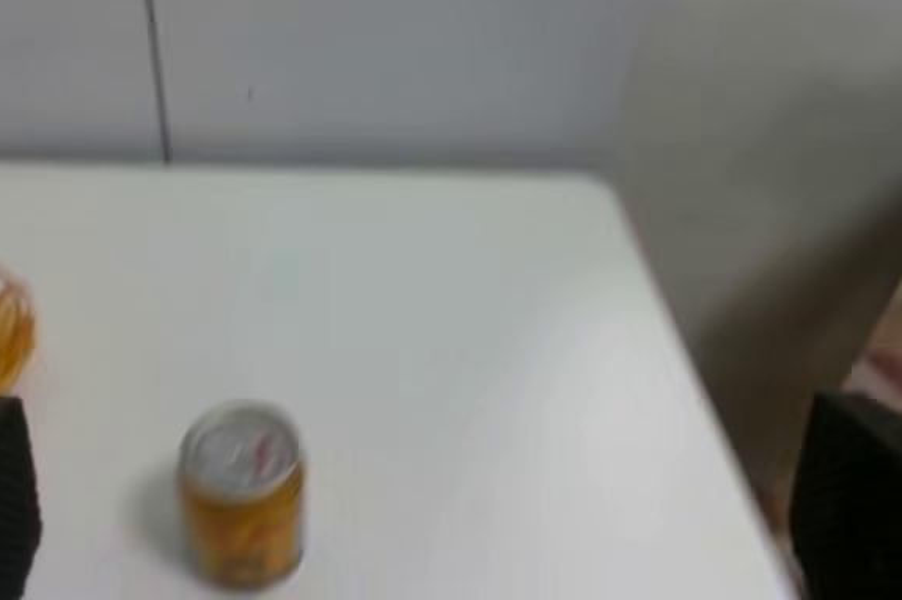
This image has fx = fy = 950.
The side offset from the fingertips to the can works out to 7.4cm to the left.
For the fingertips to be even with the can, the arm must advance 29.7cm.
